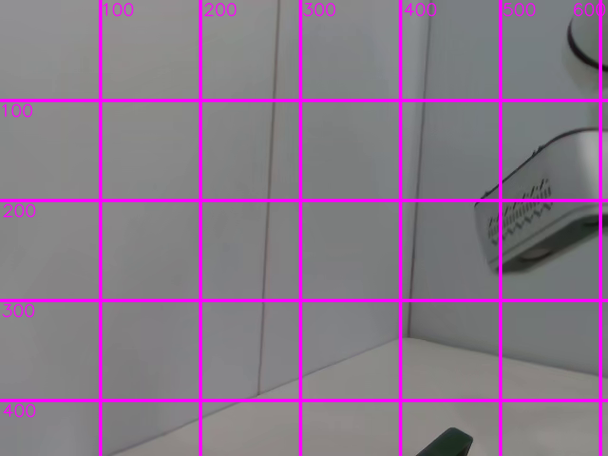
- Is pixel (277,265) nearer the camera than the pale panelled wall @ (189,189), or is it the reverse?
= pale panelled wall @ (189,189)
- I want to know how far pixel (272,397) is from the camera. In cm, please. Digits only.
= 63.6
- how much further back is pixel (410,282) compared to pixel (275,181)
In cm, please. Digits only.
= 30.3
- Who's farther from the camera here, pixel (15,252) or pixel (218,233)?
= pixel (218,233)
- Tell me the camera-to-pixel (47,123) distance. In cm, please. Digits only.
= 41.7
